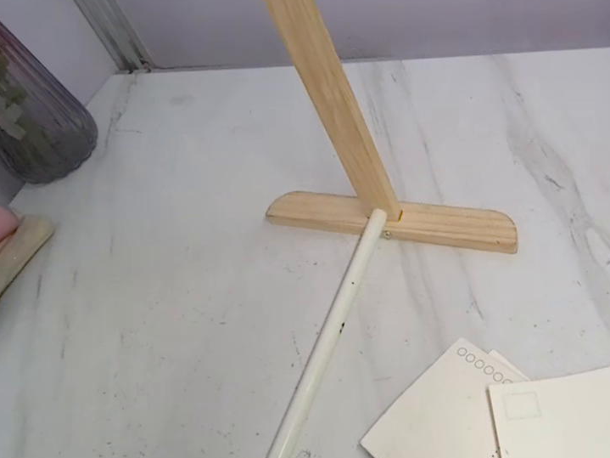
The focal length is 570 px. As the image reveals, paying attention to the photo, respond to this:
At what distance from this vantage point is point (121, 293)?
0.55 metres

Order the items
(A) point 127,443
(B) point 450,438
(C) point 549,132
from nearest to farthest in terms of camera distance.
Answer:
(B) point 450,438 → (A) point 127,443 → (C) point 549,132

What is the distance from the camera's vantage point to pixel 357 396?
39.6cm

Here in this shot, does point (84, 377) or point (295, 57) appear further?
point (84, 377)

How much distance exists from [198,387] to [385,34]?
17.65 inches

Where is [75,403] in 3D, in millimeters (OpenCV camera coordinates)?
(-172, 129, 486)

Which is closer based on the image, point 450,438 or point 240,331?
point 450,438

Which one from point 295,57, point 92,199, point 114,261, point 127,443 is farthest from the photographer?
point 92,199

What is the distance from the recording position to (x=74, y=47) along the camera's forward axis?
80.3cm

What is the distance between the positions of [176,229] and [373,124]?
0.21 meters

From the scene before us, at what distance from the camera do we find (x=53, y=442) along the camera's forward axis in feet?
1.54

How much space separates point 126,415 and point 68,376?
0.07 meters

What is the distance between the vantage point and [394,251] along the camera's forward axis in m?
0.47

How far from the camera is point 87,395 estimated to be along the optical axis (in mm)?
486

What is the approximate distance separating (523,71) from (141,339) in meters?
0.42

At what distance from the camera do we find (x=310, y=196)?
523 mm

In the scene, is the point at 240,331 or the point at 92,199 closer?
the point at 240,331

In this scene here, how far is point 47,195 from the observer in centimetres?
68.8

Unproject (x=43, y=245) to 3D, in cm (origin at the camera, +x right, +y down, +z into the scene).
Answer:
(-24.8, 1.8, 62.9)

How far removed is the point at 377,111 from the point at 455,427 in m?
0.33

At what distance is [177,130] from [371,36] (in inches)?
9.78

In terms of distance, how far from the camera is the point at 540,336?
1.211 ft

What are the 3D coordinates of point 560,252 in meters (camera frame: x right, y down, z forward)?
(0.195, 0.017, 0.406)
